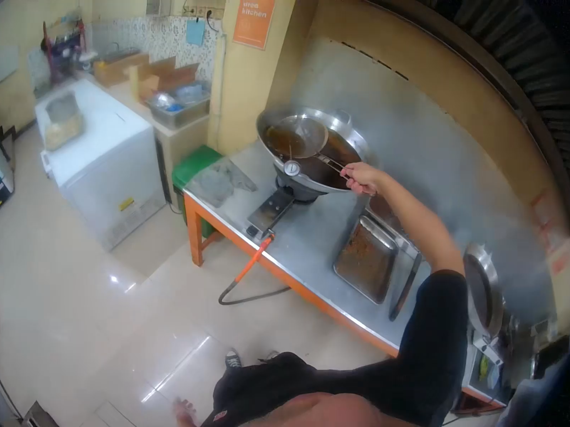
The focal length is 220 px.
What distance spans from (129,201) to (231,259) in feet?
2.755

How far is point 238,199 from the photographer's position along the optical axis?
3.052 feet

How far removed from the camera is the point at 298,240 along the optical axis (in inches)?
34.87

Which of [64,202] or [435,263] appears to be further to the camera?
[64,202]

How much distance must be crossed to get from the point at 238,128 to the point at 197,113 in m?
0.321

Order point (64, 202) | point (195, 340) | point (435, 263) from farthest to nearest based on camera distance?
point (195, 340) > point (64, 202) > point (435, 263)

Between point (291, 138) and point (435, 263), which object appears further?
point (291, 138)

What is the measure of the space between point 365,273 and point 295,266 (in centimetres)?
31.7

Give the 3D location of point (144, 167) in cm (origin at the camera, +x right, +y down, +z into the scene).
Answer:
(-92.5, -31.1, 122.7)

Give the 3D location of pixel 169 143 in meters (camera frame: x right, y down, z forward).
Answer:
(-0.704, -0.439, 1.179)

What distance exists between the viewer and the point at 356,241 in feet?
3.232

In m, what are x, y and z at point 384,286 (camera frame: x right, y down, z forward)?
(0.443, 0.318, 0.860)

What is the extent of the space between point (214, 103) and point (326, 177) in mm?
838

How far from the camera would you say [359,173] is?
1.735 ft

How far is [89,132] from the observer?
77.8 cm

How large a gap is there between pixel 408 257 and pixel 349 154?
62.3 cm

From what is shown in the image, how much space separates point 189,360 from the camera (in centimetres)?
109.8

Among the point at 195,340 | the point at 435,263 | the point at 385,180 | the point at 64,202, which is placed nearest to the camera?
the point at 435,263

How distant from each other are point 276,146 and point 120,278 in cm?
128.4

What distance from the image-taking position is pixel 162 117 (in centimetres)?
109.2

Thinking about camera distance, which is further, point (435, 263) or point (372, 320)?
point (372, 320)

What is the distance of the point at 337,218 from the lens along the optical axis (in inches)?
41.61

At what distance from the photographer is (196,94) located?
125.4 cm
